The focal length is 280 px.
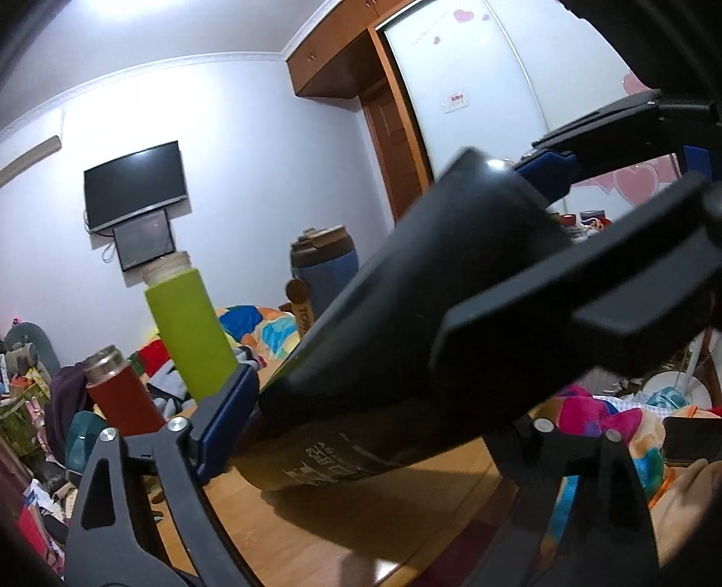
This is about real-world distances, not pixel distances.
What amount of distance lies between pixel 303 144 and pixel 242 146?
533 mm

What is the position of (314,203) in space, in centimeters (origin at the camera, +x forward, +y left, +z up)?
(214.2, 38.2, 71.9)

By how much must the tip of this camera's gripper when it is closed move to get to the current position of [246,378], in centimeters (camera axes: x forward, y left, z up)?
(-3.1, 4.5, 0.1)

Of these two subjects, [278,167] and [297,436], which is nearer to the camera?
[297,436]

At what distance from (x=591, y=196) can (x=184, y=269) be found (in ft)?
4.19

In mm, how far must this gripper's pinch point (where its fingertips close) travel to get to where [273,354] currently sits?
733

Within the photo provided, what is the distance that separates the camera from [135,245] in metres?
1.26

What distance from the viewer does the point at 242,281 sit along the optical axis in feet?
5.93

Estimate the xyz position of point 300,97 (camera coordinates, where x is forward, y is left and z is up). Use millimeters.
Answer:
(1972, 537, 1719)

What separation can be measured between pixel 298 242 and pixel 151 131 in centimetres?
195.8

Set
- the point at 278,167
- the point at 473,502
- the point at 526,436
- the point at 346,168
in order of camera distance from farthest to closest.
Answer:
1. the point at 346,168
2. the point at 278,167
3. the point at 473,502
4. the point at 526,436

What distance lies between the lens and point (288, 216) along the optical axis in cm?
200.7

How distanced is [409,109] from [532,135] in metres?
0.71

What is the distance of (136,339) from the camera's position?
4.373 ft

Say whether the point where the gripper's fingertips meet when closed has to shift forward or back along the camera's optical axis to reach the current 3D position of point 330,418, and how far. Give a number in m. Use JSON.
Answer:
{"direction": "back", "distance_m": 0.054}

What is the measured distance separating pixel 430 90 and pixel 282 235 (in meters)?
1.42

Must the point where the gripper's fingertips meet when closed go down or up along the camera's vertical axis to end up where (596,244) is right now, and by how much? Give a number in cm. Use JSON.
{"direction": "up", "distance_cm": 4.0}

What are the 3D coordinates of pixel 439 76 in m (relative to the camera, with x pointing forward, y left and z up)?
(1.102, -0.416, 1.151)

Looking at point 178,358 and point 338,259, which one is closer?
point 178,358

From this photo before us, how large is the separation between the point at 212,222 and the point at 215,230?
0.188 ft

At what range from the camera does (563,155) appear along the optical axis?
70 mm

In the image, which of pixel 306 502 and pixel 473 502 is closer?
pixel 473 502

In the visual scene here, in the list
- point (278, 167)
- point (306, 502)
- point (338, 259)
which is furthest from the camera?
point (278, 167)

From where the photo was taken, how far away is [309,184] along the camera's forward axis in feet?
6.88

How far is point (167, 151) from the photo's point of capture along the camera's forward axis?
1.32 m

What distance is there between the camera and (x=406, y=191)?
2.35 m

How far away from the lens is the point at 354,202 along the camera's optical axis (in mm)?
2400
